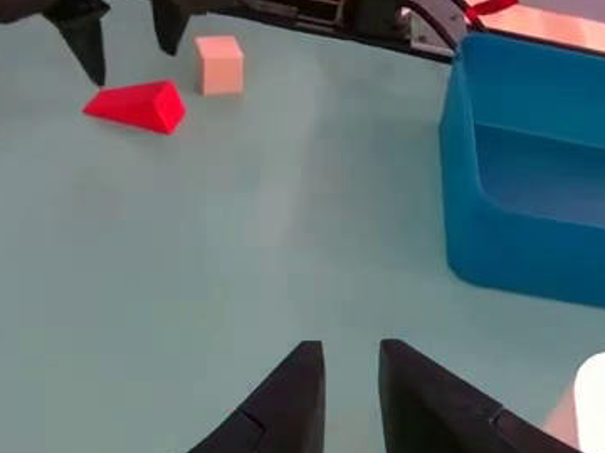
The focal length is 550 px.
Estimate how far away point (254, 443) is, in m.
0.065
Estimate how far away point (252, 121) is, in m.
0.390
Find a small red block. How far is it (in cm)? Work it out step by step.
Pixel: (143, 104)
Edge pixels: (86, 107), (184, 107)
Size in the image = 184 - 86 = 98 px
Physical size ~ 6.6 cm
Distance from the camera = focal length * physical size / size in the image = 550 * 6.6 / 98 = 37.0 cm
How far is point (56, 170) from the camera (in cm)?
33.4
